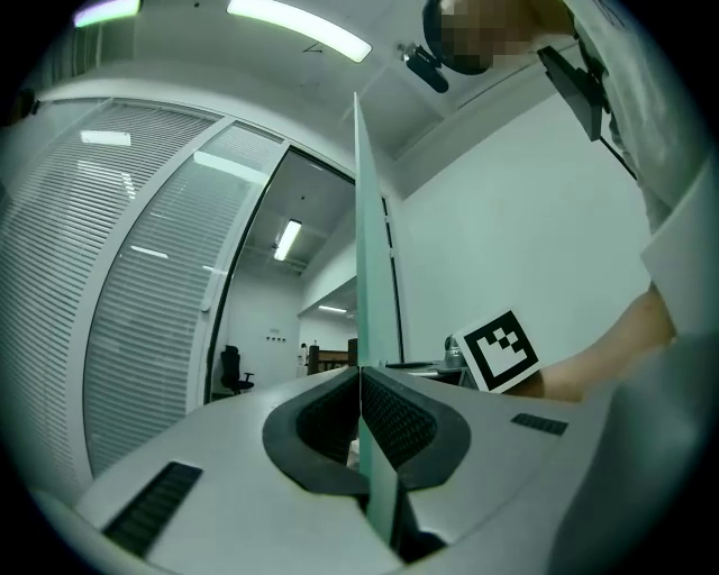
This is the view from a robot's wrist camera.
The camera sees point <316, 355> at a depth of 2.84 m.
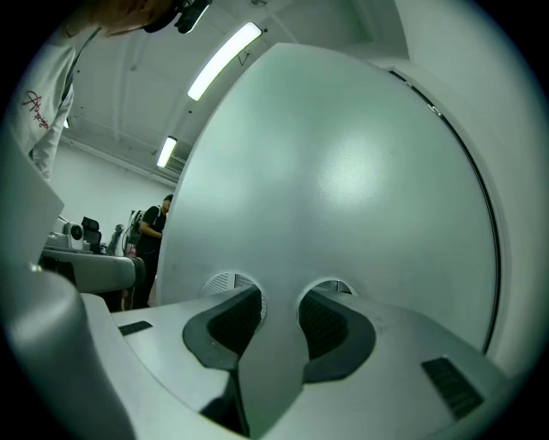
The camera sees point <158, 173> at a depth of 2.77 m.
